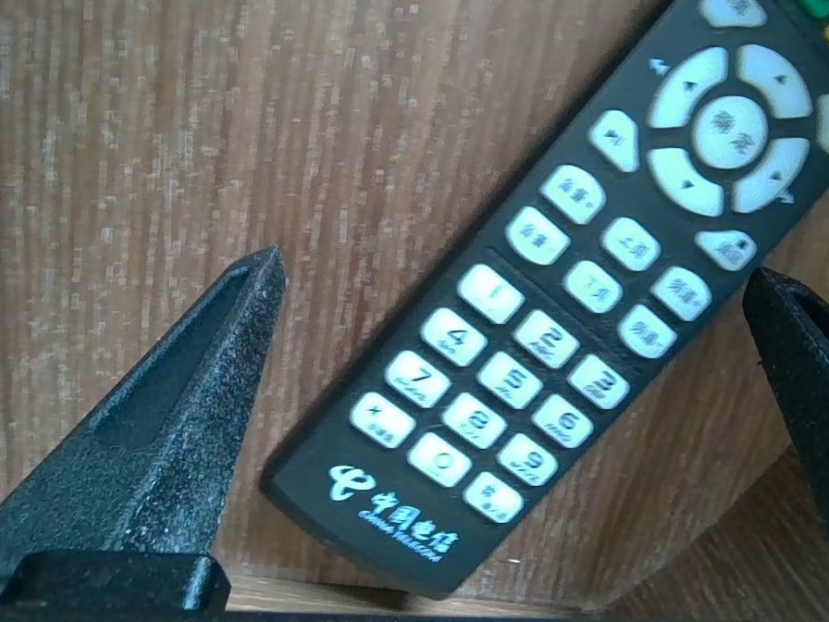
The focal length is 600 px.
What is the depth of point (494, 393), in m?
0.122
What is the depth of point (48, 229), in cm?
11.9
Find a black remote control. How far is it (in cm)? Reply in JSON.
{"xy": [796, 44], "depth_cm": 10.9}
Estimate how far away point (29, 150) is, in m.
0.114
